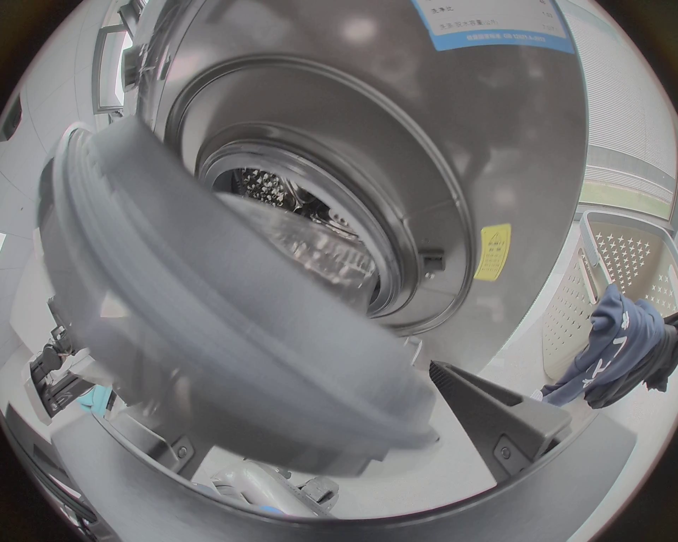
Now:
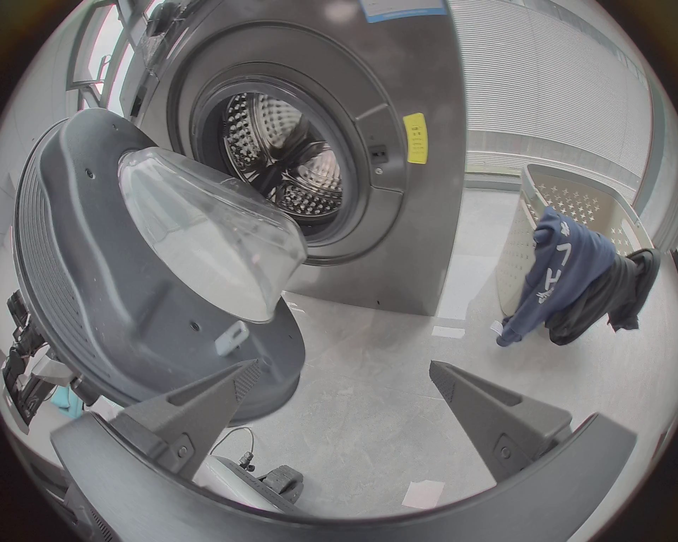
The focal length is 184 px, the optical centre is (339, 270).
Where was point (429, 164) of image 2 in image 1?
[500, 280]
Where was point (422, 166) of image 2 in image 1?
[490, 282]
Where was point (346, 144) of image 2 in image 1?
[388, 242]
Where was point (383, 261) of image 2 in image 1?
[422, 340]
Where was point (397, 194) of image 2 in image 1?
[449, 298]
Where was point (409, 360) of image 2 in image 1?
[439, 421]
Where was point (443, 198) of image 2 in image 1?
[505, 308]
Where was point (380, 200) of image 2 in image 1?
[427, 299]
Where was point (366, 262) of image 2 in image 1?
[403, 337]
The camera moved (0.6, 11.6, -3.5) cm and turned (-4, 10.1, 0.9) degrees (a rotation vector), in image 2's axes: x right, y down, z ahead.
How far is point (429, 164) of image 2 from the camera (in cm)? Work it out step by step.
Match in image 1: (500, 280)
Lens distortion: too large to triangulate
Depth ~ 17.6 cm
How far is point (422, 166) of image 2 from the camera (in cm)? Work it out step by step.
Match in image 1: (490, 282)
Lens distortion: too large to triangulate
Depth ~ 18.2 cm
